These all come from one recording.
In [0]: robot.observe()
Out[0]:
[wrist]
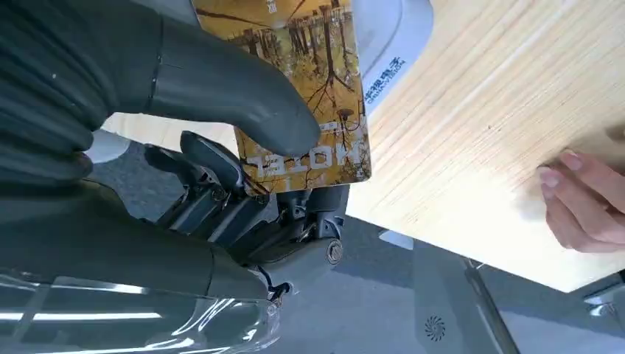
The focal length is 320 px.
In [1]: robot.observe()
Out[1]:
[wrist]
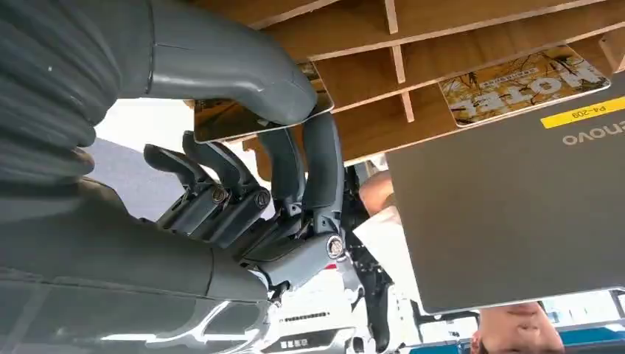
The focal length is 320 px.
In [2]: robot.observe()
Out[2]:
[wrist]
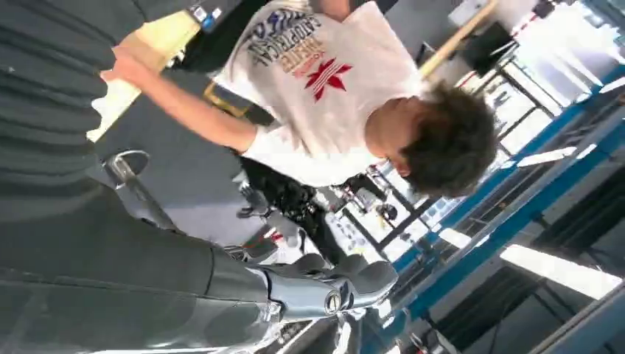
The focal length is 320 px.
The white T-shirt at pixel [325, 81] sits 82.1 cm from the camera.
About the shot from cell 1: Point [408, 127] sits 17.5 cm from the camera.
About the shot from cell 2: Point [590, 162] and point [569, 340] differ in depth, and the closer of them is point [569, 340].
